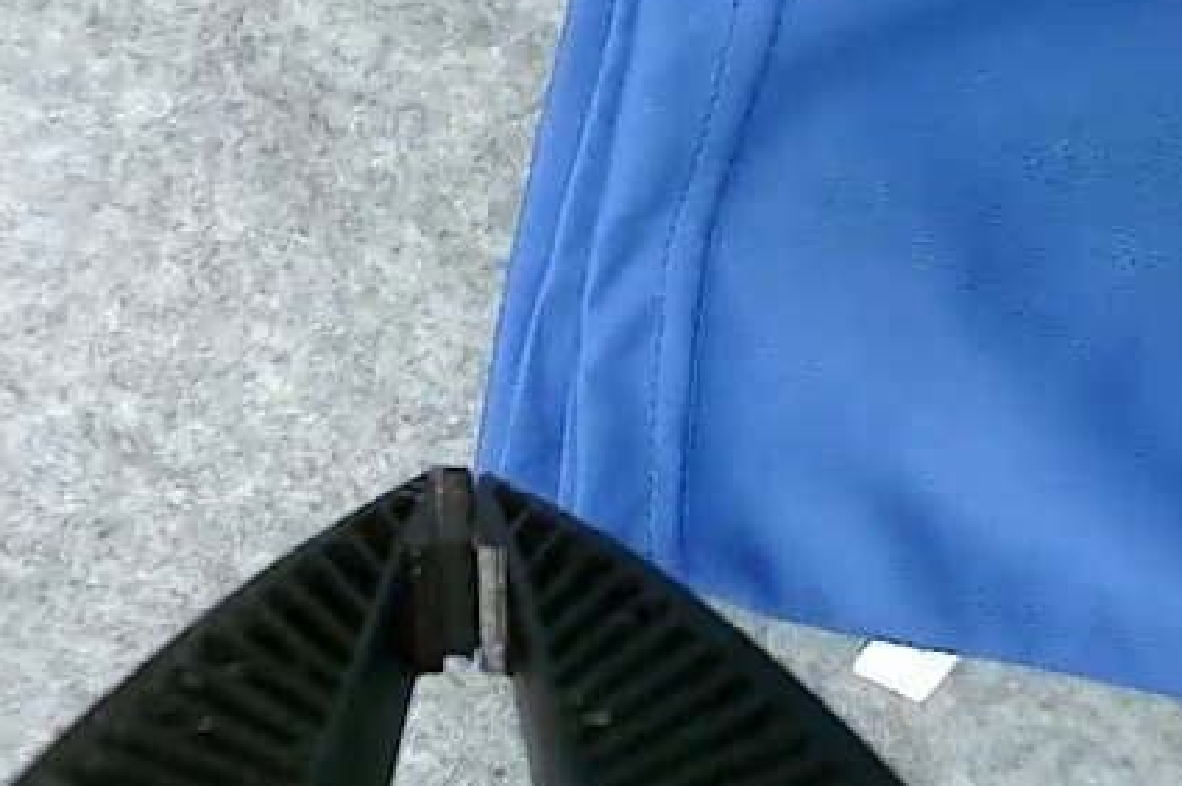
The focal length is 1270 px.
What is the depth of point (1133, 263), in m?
0.184
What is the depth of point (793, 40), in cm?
17.5
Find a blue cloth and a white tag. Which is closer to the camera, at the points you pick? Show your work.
Blue cloth: pixel (979, 285), depth ≈ 18.4 cm
White tag: pixel (904, 670), depth ≈ 20.4 cm
Depths: 18.4 < 20.4
Closer to the camera: blue cloth
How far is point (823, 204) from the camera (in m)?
0.182
